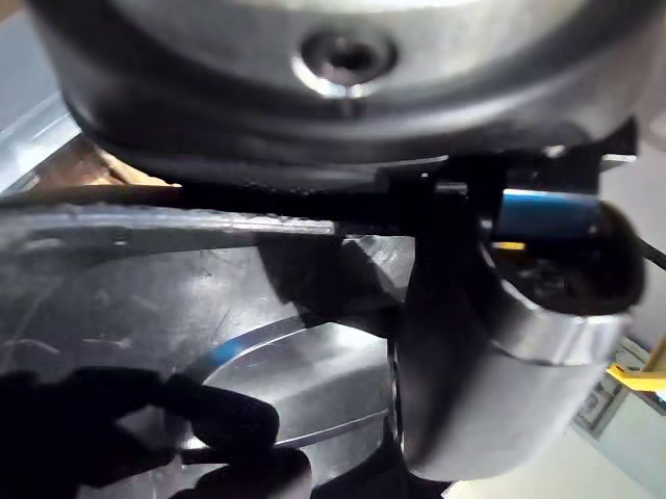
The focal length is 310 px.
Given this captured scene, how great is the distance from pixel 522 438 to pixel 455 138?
6.0 cm

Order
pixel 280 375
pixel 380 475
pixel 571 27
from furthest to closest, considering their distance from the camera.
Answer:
pixel 380 475 → pixel 280 375 → pixel 571 27

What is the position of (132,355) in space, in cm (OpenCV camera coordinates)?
(-5.8, 2.4, 8.4)

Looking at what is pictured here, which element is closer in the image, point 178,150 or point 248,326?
point 178,150

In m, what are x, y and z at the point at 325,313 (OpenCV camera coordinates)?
(-0.007, 0.016, 0.103)

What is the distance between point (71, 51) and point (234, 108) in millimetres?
23

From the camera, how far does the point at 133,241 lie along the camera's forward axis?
0.065 m

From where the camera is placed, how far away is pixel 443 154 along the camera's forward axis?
5.2cm

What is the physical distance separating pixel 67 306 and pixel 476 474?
0.341 feet

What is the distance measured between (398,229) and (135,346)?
76 millimetres

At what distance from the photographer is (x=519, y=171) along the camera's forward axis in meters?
0.052

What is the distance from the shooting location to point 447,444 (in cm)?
6.9

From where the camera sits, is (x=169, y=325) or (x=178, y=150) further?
(x=169, y=325)

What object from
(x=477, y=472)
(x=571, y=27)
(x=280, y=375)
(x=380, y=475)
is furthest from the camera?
(x=380, y=475)

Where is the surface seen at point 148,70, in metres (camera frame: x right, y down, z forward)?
(-0.027, -0.026, 0.042)

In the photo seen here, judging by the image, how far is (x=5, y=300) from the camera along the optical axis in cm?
6.1

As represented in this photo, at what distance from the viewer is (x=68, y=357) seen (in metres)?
0.076

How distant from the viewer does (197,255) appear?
7.7 centimetres

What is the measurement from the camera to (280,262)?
0.087 meters

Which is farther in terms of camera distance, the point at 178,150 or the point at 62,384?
the point at 62,384

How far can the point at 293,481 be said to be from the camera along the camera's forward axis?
9.7 centimetres

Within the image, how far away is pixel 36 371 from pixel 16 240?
3.9cm
